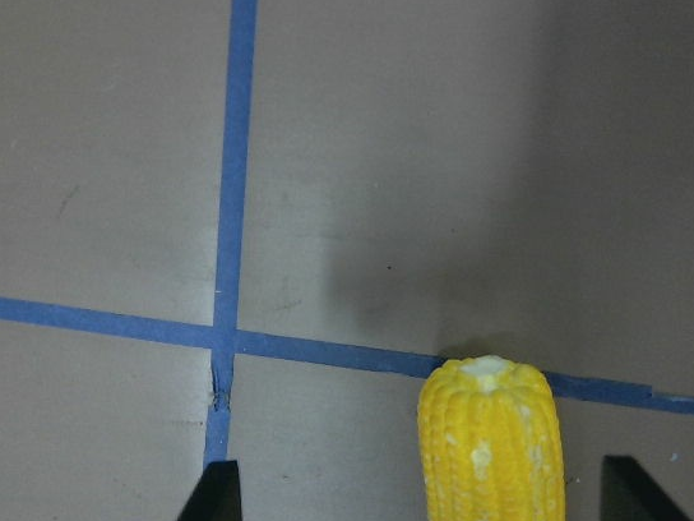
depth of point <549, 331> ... 230 millimeters
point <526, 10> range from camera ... 213 millimeters
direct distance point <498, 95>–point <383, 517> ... 179 millimeters
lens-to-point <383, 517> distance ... 251 millimeters
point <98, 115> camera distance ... 237 millimeters
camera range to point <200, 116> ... 232 millimeters
